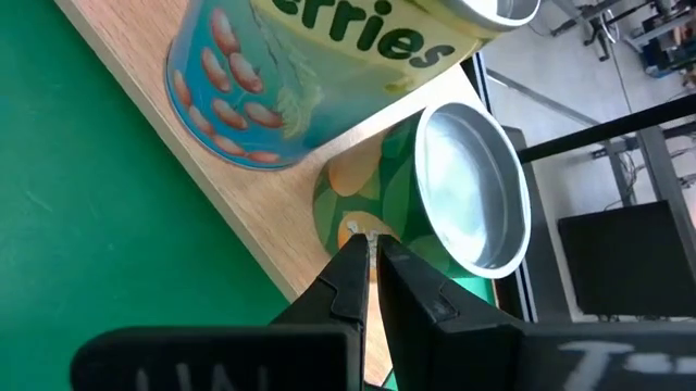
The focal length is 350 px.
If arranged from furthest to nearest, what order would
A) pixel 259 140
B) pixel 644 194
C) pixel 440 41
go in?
pixel 644 194
pixel 259 140
pixel 440 41

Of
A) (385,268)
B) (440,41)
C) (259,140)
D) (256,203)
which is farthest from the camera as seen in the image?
(256,203)

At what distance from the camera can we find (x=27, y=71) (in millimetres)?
138

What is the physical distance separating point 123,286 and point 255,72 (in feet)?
0.357

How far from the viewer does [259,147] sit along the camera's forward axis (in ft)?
0.374

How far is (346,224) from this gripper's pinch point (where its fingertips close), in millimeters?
25

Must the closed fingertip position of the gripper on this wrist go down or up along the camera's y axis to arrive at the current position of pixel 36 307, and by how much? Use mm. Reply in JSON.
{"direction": "down", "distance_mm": 21}

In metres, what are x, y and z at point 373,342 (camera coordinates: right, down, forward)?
(0.012, 0.062, 0.148)

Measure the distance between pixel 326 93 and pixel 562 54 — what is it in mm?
3772

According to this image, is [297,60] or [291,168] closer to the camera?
[297,60]

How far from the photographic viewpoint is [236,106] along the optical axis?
97mm

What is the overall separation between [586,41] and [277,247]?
458.8cm

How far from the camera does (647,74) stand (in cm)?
469.8

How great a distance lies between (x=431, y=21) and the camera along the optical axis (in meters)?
0.063

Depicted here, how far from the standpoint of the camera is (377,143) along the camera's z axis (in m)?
0.122

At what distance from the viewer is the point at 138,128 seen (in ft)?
0.514

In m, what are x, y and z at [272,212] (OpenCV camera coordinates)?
(-0.028, 0.007, 0.136)

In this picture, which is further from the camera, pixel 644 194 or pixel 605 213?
pixel 644 194

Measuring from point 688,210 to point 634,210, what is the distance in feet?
0.962

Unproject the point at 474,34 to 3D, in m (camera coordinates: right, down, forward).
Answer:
(0.024, -0.030, 0.067)

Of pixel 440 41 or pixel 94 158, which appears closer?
pixel 440 41

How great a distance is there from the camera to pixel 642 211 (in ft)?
6.216

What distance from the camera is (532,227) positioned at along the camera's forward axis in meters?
2.043

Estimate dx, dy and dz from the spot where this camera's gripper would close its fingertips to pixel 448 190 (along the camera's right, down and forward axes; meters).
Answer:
(0.024, -0.020, 0.011)

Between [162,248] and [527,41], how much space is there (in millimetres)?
3183

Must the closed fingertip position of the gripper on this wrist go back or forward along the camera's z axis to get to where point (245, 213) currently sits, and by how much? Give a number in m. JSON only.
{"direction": "forward", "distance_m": 0.021}

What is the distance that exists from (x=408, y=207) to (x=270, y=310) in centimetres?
10.2
